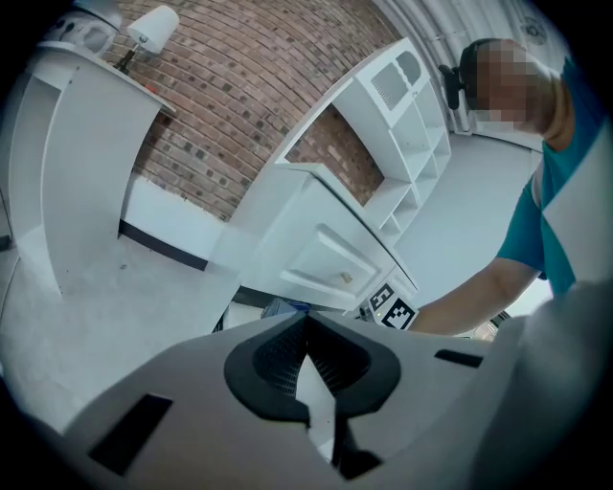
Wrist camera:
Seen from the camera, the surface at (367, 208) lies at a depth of 97.8 centimeters.
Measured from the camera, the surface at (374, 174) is 99.2 centimeters away.
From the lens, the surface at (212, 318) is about 28.7 centimeters away.
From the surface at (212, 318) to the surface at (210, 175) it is 68.4 centimeters.
